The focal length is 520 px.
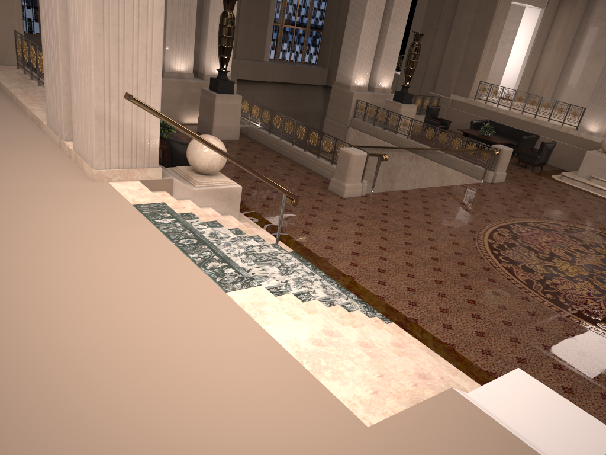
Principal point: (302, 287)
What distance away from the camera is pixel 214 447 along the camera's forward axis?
8.46 ft

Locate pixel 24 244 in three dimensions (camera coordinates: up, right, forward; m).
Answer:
(0.33, -2.15, 4.03)

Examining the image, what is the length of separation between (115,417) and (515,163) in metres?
14.8

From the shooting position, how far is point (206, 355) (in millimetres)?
3214

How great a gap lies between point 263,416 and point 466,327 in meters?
3.88

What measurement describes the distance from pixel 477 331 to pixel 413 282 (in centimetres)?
118

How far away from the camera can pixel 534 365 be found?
5.60m

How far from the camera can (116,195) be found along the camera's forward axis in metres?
5.23

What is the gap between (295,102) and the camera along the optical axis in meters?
22.9

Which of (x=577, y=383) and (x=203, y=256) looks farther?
(x=577, y=383)

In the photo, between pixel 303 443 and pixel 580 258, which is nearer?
pixel 303 443

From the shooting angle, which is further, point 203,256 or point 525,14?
point 525,14

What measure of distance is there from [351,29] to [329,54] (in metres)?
7.99

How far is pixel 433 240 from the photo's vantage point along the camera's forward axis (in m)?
8.37

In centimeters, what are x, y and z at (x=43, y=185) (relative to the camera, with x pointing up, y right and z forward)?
(101, -255, 513)

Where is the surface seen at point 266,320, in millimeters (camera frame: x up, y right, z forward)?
(-231, -257, 3677)

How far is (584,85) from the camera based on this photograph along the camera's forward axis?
1992 centimetres

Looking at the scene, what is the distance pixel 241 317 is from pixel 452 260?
4.93 metres

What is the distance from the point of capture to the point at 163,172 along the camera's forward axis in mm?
6065

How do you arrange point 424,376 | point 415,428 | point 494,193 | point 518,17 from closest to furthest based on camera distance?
1. point 415,428
2. point 424,376
3. point 494,193
4. point 518,17

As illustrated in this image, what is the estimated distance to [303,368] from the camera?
10.7 feet

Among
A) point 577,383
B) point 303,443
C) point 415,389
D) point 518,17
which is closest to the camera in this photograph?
point 303,443

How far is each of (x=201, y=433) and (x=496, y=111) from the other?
16925mm
